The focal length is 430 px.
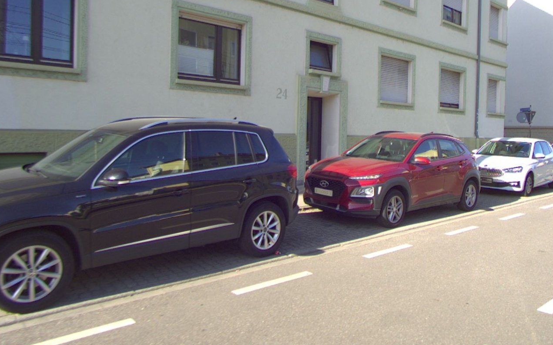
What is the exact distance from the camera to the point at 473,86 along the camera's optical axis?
17.0 meters

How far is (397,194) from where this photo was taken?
7.22 metres

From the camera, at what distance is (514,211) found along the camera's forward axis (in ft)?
28.3

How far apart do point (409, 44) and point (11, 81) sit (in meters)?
11.6

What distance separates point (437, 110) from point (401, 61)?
2.52 meters

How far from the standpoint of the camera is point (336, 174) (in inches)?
287

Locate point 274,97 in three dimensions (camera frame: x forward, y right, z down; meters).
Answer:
(10.73, -0.04, -1.83)

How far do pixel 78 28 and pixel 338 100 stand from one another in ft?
23.0

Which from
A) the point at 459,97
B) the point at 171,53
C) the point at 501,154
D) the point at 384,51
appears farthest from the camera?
the point at 459,97

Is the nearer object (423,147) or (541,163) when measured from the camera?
(423,147)

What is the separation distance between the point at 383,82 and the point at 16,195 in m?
11.9

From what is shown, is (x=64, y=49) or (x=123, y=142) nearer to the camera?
(x=123, y=142)

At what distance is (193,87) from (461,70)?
1200cm

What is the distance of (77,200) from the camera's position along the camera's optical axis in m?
3.98

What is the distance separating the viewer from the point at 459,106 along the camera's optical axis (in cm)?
1636

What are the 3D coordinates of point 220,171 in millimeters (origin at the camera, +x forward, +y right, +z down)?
(4967, -636, -14)

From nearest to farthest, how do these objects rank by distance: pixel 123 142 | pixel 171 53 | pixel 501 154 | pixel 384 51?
pixel 123 142 → pixel 171 53 → pixel 501 154 → pixel 384 51

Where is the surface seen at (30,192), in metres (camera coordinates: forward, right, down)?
(3.87, -2.16, 0.17)

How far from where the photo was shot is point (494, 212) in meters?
8.59

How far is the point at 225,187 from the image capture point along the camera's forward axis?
499 centimetres

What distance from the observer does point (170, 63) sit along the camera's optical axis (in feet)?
29.1

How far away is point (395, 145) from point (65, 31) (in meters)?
6.58

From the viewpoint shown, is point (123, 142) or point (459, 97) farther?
point (459, 97)
